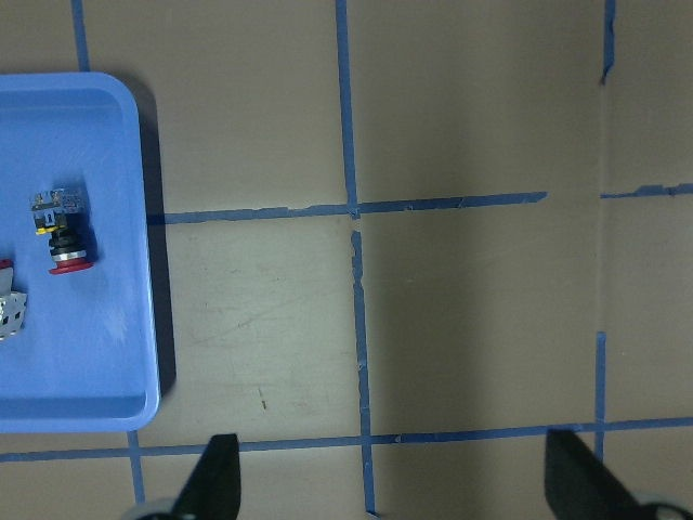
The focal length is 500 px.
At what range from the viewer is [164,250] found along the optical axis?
486 mm

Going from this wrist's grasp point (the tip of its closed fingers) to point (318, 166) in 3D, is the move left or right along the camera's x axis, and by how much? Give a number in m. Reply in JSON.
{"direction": "left", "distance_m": 0.041}

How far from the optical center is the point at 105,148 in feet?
1.54

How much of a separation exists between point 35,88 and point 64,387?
286 mm

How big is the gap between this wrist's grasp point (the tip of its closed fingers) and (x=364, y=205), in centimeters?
33.9

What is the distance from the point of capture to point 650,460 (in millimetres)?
523

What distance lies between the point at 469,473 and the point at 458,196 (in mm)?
288

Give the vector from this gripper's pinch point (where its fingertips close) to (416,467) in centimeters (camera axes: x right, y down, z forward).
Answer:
(5.7, 15.6, 36.2)

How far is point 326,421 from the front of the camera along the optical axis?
20.24 inches

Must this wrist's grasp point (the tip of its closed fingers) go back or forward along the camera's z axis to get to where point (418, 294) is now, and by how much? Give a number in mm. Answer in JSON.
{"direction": "forward", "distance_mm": 333}

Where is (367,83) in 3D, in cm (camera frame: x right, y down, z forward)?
(1.7, -16.4, 46.2)

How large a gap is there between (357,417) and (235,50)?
1.226 ft

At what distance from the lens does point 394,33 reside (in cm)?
45.5

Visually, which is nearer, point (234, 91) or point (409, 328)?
point (234, 91)

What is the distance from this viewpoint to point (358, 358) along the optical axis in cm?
50.3

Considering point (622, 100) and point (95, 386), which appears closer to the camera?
point (622, 100)

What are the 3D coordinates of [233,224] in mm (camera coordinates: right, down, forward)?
(-111, -36, 482)

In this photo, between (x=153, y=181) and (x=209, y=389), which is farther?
(x=209, y=389)

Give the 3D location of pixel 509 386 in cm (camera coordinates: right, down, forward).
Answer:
(16.2, 12.6, 50.9)

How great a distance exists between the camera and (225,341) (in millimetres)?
500

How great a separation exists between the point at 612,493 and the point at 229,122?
1.425 feet

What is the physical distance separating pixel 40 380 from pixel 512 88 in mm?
541

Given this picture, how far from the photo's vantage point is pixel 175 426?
0.51 metres

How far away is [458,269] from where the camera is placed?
490 mm

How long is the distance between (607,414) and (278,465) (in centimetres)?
34.3
